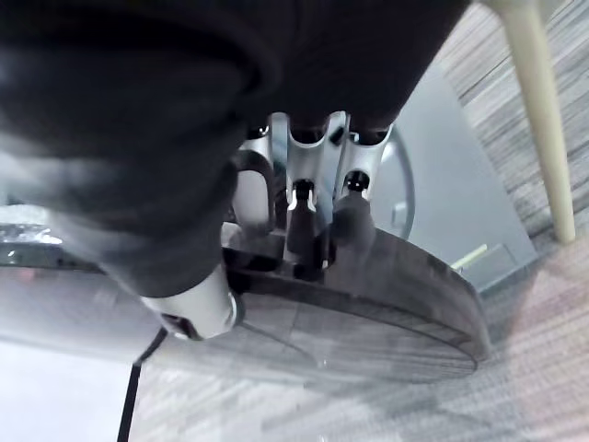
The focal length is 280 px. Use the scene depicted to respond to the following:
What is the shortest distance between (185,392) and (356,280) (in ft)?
3.93

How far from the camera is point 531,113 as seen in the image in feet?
0.85

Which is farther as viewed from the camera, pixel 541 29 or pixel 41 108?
pixel 541 29

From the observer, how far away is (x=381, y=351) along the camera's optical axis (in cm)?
19.2

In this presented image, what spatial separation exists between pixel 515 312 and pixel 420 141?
1.236ft

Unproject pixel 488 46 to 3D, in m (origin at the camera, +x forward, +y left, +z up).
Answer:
(0.658, -0.480, 0.447)

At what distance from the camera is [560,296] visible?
1.347ft

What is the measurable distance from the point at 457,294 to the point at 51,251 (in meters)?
0.23

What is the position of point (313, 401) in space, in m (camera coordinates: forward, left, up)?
(0.660, -0.062, -0.397)

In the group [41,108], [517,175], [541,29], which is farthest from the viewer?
[517,175]

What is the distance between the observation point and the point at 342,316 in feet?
0.43

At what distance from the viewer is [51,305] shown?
0.637ft

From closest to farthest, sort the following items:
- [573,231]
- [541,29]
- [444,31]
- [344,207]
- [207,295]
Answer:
[444,31] < [207,295] < [344,207] < [541,29] < [573,231]

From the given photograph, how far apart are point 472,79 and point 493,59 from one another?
0.178 feet

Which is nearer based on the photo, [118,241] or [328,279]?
[118,241]

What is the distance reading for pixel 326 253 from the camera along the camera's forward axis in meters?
0.13

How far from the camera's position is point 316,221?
13.8 cm

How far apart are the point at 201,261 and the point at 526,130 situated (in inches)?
27.49

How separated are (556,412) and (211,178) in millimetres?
550

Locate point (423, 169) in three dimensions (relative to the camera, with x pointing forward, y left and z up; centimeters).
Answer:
(26.9, -13.2, 6.1)

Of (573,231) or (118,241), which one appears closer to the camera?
(118,241)

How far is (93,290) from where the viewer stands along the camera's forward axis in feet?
0.54

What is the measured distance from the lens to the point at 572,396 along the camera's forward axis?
0.36m
